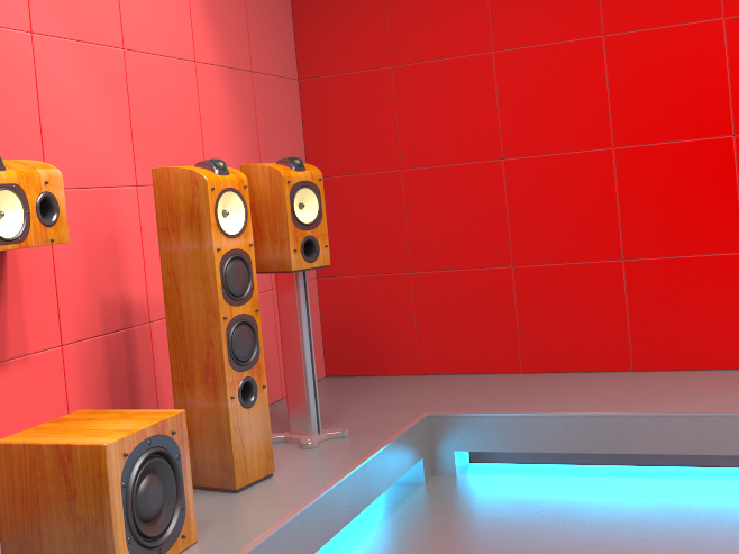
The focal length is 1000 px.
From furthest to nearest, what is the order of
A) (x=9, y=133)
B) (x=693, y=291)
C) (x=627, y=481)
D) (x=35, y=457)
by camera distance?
(x=693, y=291), (x=627, y=481), (x=9, y=133), (x=35, y=457)

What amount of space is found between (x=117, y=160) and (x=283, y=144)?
1365 mm

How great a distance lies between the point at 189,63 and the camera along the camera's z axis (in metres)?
3.97

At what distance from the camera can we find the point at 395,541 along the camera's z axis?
11.0 feet

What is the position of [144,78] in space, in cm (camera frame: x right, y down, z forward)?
(-84, -74, 366)

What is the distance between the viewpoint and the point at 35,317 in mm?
3053

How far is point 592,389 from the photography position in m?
4.22

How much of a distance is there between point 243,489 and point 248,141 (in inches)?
70.1

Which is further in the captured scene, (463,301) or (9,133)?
(463,301)

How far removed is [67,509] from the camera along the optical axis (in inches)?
95.4

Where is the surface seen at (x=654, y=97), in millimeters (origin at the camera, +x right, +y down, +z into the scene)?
(1241, -785, 4345)

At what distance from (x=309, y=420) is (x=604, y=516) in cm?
109

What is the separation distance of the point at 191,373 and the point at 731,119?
2552 millimetres

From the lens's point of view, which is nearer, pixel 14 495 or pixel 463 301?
pixel 14 495

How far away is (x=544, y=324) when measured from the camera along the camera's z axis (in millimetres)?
4633

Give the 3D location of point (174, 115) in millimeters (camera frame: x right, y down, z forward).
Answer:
(-763, -633, 3849)

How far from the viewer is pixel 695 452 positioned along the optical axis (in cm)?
367

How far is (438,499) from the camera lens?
12.3 feet

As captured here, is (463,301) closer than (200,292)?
No

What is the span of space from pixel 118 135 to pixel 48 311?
2.40 feet

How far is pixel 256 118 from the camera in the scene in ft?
14.7

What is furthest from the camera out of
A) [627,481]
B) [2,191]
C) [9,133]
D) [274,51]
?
[274,51]

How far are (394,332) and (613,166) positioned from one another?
1308 mm
